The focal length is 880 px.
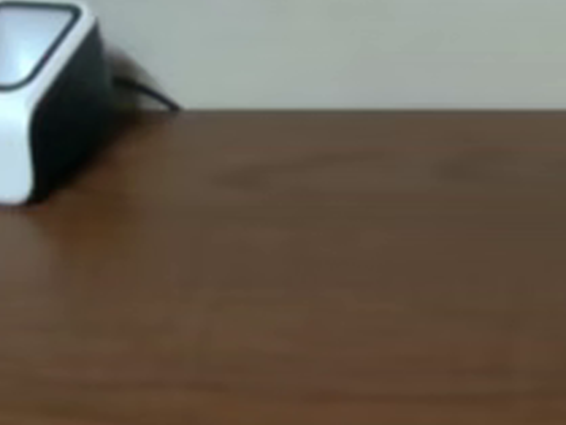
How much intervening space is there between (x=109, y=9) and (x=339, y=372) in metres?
0.345

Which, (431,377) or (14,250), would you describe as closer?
(431,377)

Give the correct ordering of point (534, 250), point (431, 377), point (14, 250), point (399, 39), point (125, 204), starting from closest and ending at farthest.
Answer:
point (431, 377), point (534, 250), point (14, 250), point (125, 204), point (399, 39)

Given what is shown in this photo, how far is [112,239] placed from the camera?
1.620 ft

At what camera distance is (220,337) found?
408 mm

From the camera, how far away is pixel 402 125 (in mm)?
593

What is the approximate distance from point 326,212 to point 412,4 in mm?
167

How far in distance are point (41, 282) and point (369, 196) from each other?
0.184m

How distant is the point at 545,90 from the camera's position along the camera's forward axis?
58.4 centimetres

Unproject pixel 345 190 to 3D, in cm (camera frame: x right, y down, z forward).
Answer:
(3.8, -1.2, 51.9)

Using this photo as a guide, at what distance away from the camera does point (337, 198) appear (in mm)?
513

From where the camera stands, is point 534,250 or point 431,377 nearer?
point 431,377

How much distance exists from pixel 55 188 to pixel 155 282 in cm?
13.3

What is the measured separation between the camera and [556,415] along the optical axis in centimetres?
34.1

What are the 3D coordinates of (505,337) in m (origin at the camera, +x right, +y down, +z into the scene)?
(0.101, 0.056, 0.388)

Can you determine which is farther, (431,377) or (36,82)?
(36,82)

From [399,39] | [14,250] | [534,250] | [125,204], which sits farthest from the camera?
[399,39]

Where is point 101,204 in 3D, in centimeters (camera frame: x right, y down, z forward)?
(-10.4, -0.4, 53.0)

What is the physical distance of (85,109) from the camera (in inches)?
22.20

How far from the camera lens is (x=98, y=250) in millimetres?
483

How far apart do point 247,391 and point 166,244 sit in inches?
5.26

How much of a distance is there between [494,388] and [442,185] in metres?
0.182

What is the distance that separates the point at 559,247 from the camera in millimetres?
446
